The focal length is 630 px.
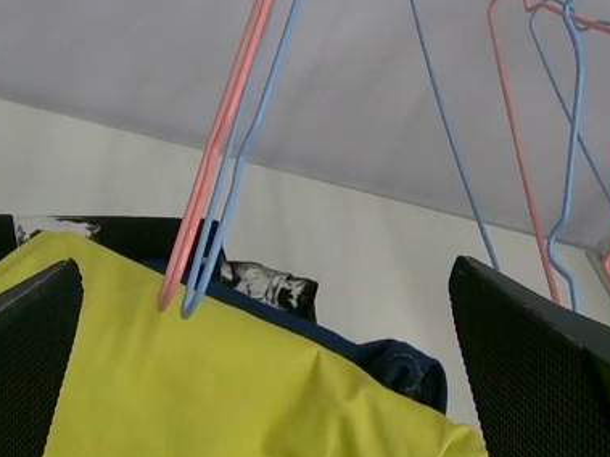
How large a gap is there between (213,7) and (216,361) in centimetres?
47.8

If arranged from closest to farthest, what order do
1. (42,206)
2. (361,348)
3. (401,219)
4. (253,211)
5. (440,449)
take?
(440,449), (361,348), (42,206), (253,211), (401,219)

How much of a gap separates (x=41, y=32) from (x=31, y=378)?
0.657 metres

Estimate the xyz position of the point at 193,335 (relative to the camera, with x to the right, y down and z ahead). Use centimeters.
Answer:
(-5.7, 5.5, 32.3)

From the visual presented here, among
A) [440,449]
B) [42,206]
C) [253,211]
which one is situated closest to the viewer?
[440,449]

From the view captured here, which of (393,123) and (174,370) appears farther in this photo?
(393,123)

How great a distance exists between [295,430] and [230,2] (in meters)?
0.505

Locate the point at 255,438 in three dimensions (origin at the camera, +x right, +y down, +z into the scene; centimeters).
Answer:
(-2.6, 10.6, 32.2)

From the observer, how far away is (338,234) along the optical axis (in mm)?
800

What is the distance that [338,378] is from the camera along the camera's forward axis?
1.069 ft

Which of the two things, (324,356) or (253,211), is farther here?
(253,211)

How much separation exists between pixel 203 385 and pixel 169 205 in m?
0.424

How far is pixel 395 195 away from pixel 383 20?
286 millimetres

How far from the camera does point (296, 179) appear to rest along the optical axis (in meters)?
0.843

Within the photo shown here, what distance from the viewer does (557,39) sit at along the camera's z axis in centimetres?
76.4

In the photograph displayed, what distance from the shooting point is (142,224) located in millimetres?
446

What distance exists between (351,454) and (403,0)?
541 mm

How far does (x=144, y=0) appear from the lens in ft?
2.175

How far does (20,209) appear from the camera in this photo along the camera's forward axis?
0.622 m

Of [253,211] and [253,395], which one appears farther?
[253,211]

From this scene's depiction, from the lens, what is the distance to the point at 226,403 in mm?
319

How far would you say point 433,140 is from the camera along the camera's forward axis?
2.816 ft

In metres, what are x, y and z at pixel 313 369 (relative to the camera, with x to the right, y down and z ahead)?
(0.004, 0.072, 0.328)
